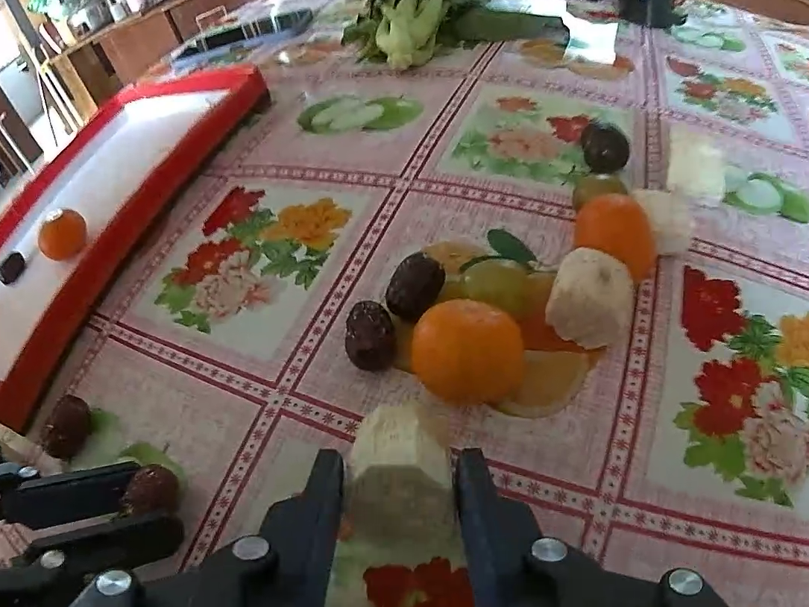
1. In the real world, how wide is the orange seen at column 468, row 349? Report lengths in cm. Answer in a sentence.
The width of the orange seen at column 468, row 349 is 3.6 centimetres.
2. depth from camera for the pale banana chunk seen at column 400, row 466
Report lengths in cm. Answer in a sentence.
The pale banana chunk seen at column 400, row 466 appears at a camera distance of 10.9 centimetres.
